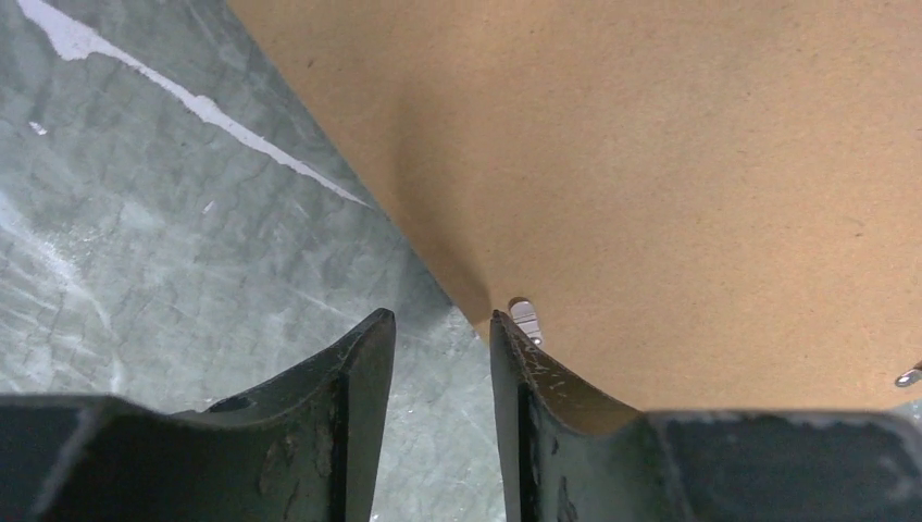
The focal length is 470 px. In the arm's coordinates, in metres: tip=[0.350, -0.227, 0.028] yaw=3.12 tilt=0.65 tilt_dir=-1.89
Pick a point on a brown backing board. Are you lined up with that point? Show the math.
Brown backing board: at (638, 162)
Spot straight below the gripper: (432, 300)
Error right in the image: about 0.068 m
Error up in the image: about 0.047 m
Image right, in the arm's axes = (cos(yaw), sin(yaw)) = (cos(3.12), sin(3.12)) = (-1.000, 0.022)
Image up, in the arm's axes = (-sin(yaw), cos(yaw)) = (-0.022, -1.000)
Move = error right * image right + error up * image up = 0.068 * (-1.000, 0.022) + 0.047 * (-0.022, -1.000) = (-0.069, -0.046) m
New position = tip + move = (0.350, -0.227) + (-0.069, -0.046) = (0.281, -0.273) m
Distance to move = sqrt((-0.069)^2 + (-0.046)^2) = 0.083 m
Lined up (within 0.02 m)? 0.083 >= 0.02, so no
